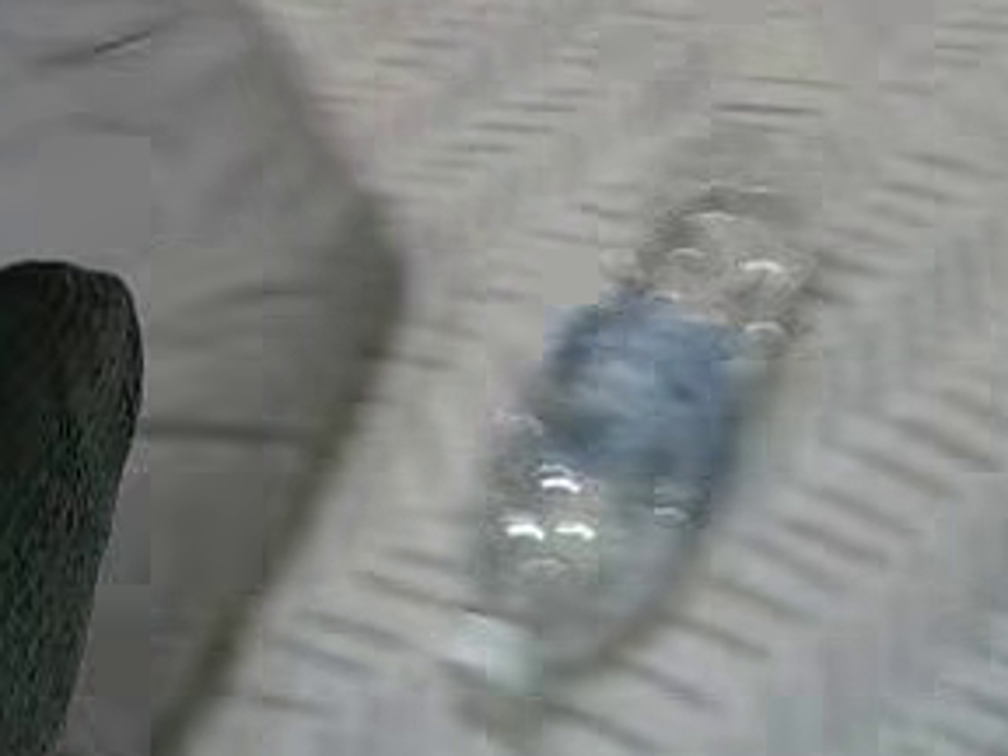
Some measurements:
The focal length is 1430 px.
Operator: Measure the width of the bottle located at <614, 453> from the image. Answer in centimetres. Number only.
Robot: 6.6
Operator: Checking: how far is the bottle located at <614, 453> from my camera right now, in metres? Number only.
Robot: 0.417
